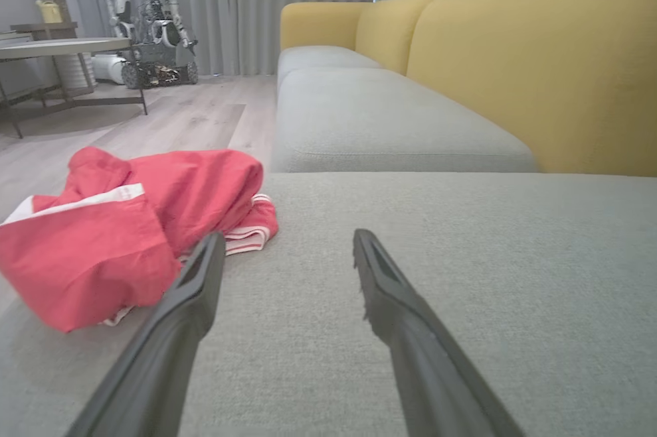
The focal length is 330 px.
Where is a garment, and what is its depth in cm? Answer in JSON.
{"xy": [88, 249], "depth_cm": 21.5}
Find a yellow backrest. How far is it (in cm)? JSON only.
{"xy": [571, 56], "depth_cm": 63.9}
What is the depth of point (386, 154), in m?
0.661
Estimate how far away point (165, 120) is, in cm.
204.3
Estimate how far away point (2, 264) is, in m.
0.207
